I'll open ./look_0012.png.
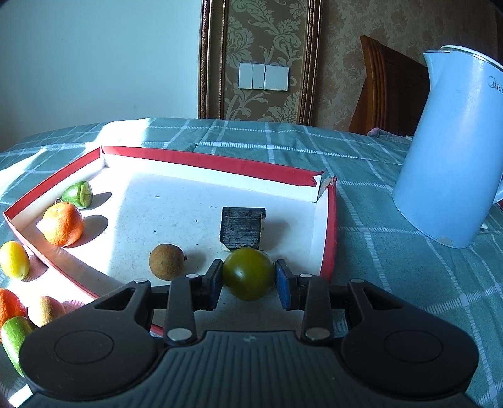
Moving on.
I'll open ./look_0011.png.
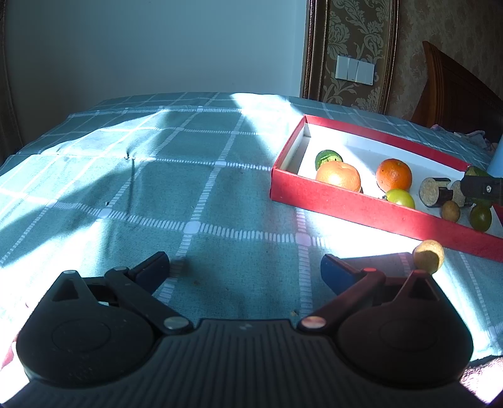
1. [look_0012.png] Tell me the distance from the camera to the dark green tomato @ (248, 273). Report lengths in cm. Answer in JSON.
{"result_cm": 12.4}
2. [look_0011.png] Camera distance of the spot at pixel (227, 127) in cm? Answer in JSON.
{"result_cm": 36.7}
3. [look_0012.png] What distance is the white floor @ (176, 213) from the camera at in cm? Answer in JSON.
{"result_cm": 22.4}
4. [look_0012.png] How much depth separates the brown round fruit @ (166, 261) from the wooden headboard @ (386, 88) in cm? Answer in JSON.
{"result_cm": 59.4}
